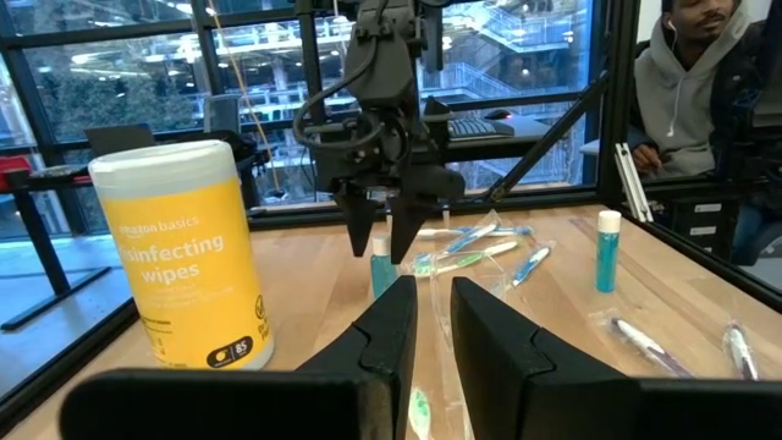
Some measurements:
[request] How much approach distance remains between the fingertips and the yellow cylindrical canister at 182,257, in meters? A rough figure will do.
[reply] 0.19
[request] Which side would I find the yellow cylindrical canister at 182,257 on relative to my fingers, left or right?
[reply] left
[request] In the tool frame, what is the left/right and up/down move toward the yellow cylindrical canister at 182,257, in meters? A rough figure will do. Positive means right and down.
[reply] -0.18, 0.08
